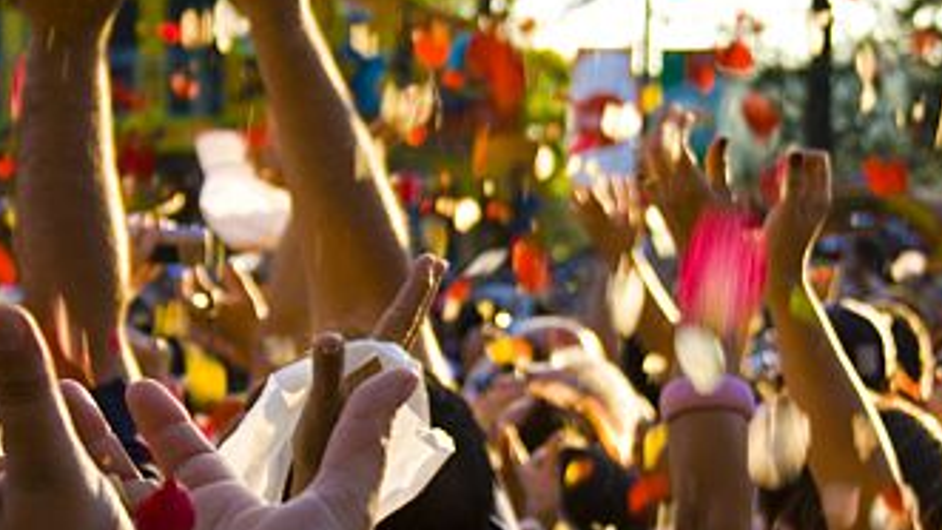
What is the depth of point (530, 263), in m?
11.344
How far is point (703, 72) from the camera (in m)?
15.781
